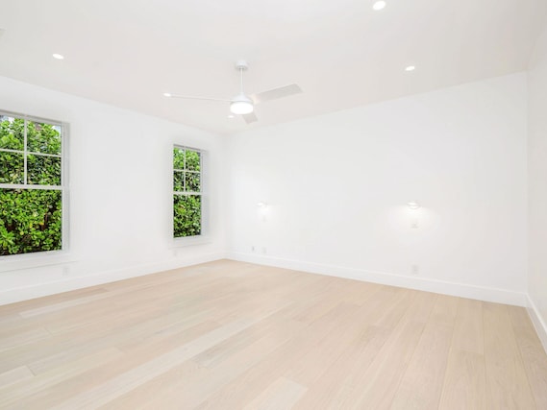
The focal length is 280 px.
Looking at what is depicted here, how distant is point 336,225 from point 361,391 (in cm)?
330

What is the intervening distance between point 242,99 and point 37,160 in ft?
10.6

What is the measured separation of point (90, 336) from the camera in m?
2.60

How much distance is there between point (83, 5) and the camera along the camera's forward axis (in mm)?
2217

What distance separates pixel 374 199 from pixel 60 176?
4982 mm

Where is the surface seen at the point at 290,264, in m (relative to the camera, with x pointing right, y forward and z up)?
(0.33, 5.54, -1.20)

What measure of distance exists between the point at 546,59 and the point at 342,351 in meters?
3.27

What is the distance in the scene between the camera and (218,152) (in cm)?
651

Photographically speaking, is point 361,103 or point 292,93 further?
point 361,103

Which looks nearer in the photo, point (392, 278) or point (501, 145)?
point (501, 145)

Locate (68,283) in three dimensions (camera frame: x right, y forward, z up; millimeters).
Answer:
(-3080, 3981, -1183)

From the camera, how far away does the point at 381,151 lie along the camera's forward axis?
181 inches

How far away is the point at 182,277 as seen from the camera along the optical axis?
484cm

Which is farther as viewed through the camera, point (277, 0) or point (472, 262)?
point (472, 262)

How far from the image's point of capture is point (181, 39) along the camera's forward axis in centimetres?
274

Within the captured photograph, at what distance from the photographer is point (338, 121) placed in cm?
501

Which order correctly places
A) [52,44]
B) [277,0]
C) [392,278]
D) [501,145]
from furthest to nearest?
[392,278] > [501,145] > [52,44] > [277,0]

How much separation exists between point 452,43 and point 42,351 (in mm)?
4879

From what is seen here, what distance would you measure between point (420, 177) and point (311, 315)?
266cm

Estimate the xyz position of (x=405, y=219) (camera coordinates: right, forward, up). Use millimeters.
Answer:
(2037, 4388, -224)

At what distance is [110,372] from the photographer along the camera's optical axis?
2.04 m

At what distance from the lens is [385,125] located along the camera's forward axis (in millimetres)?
4548

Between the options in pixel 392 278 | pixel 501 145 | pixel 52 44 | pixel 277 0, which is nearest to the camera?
pixel 277 0
